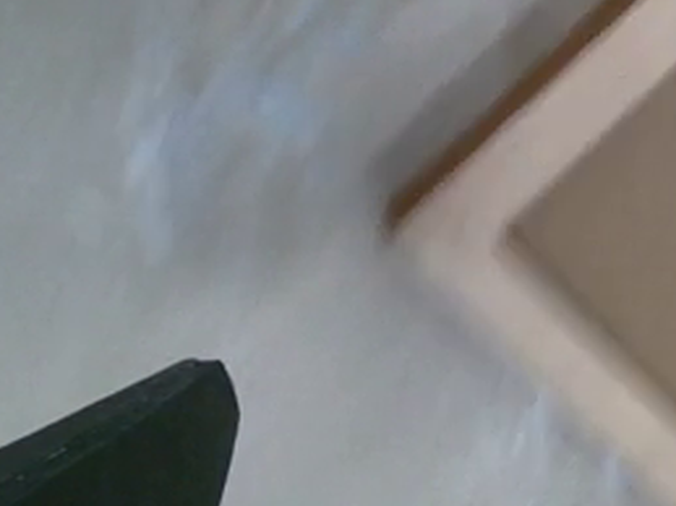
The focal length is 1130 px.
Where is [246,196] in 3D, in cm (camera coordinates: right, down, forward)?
(-1.7, -1.2, 24.1)

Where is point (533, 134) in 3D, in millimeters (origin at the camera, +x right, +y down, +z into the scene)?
(41, -25, 235)

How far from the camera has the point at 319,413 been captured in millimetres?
256

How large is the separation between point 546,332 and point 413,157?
1.96 inches

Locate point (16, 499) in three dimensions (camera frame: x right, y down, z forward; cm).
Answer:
(-2.6, 2.0, 10.4)

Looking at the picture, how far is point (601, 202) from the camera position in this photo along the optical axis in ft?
0.776

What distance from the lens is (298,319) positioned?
0.249m

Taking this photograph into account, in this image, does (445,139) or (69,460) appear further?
(445,139)

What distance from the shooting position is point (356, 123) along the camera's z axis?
236mm

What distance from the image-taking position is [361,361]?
9.92 inches

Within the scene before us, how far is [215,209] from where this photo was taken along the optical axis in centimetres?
24.2

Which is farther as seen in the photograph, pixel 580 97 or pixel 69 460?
pixel 580 97

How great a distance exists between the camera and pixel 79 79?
0.234m

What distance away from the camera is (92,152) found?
0.238m

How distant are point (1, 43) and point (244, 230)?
57 mm

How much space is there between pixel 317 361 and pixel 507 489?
0.178 ft

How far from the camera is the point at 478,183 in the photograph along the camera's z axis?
0.784 feet

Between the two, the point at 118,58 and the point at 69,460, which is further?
the point at 118,58

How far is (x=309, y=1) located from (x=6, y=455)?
13.5 centimetres

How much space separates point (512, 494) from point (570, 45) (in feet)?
0.345
